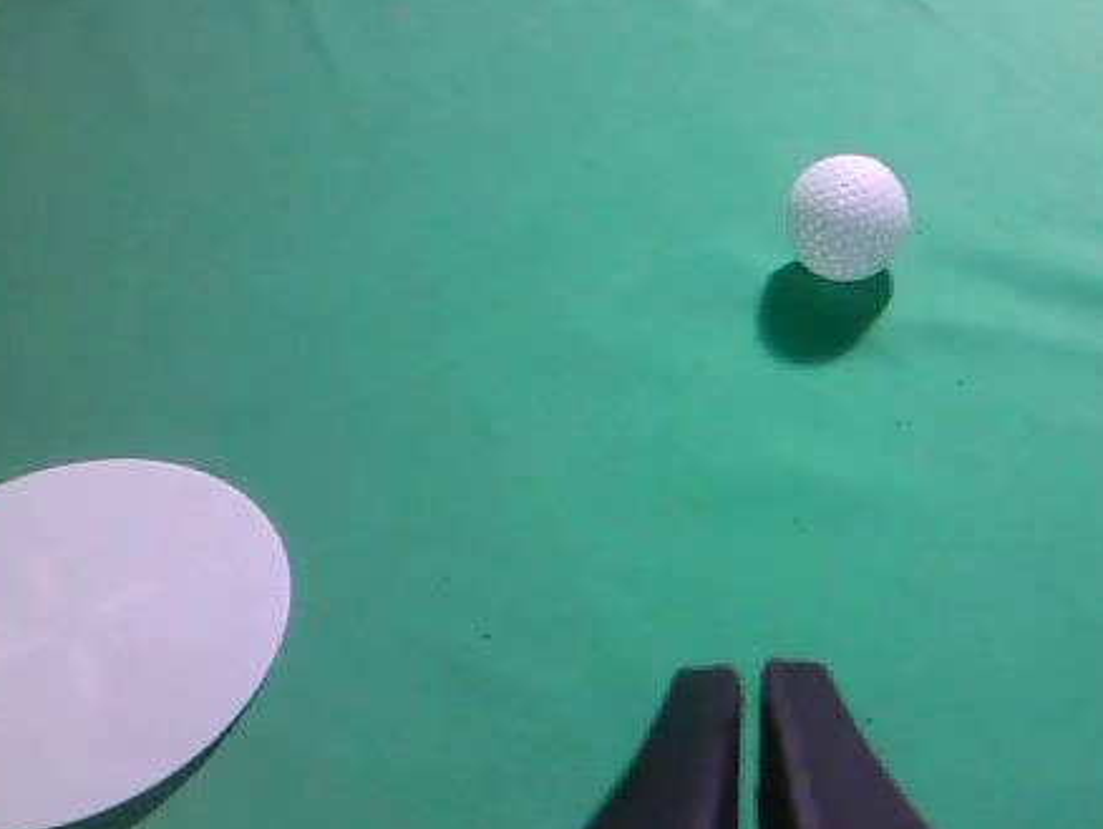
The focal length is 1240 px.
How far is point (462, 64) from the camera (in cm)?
51.1
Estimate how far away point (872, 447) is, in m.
0.360
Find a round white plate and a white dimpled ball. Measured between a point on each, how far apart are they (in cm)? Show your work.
Round white plate: at (109, 595), depth ≈ 34.6 cm
White dimpled ball: at (847, 200), depth ≈ 37.4 cm
Gap in the image plane ≈ 23.7 cm
Depth gap = 37.4 - 34.6 = 2.8 cm
Distance = √(gap in the image plane² + depth gap²) = √(23.7² + 2.8²) = 23.9 cm
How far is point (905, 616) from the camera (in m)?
0.323
